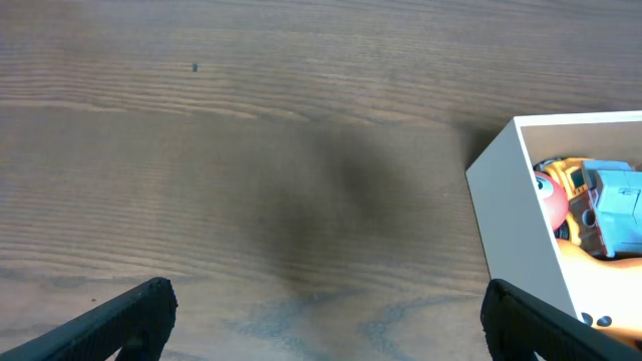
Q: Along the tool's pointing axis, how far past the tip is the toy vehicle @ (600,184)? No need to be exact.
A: 16 centimetres.
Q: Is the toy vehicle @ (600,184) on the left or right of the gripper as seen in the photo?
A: Right.
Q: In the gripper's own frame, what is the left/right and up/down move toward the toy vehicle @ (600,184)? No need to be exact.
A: Right by 22 centimetres / down by 4 centimetres.
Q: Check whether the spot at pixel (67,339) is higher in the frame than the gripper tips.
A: No.
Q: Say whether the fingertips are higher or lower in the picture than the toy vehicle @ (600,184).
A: Lower.
